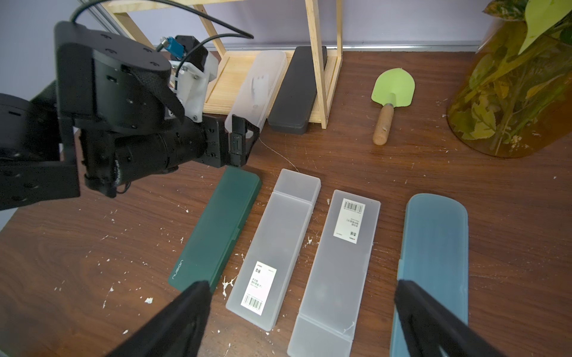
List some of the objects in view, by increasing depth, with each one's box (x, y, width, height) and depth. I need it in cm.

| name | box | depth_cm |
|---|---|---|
| blue pencil case | [390, 193, 78, 164] | 26.1 |
| green trowel | [371, 68, 44, 77] | 39.5 |
| wooden rack | [102, 0, 241, 129] | 49.4 |

